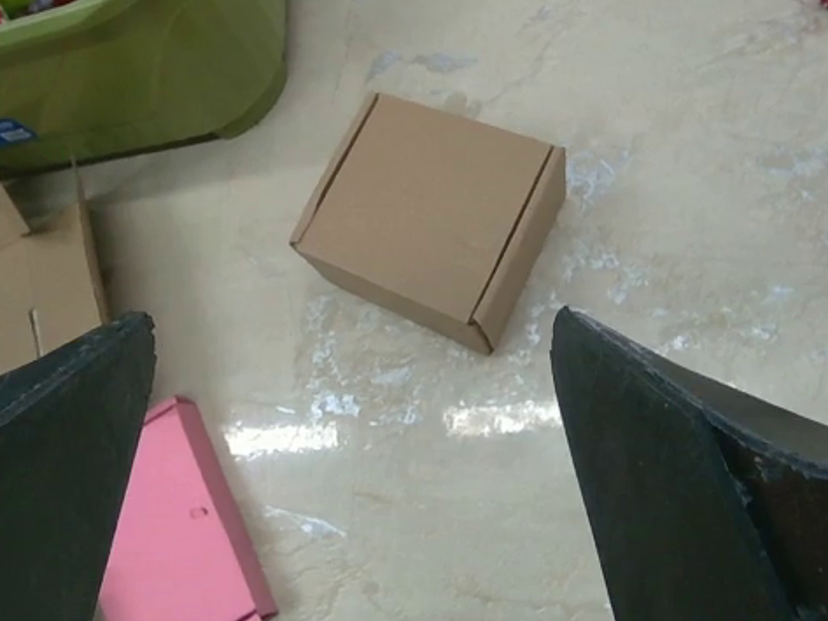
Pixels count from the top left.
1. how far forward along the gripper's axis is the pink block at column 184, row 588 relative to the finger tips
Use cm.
Around 0.6 centimetres
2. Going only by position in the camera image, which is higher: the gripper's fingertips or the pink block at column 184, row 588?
The gripper's fingertips
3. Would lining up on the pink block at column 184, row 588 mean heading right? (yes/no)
No
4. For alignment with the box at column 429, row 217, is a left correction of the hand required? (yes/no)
No
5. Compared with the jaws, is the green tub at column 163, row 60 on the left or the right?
Left
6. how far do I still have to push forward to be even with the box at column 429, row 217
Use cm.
Around 15.2 centimetres
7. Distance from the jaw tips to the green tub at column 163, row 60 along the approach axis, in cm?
Around 25.1 centimetres
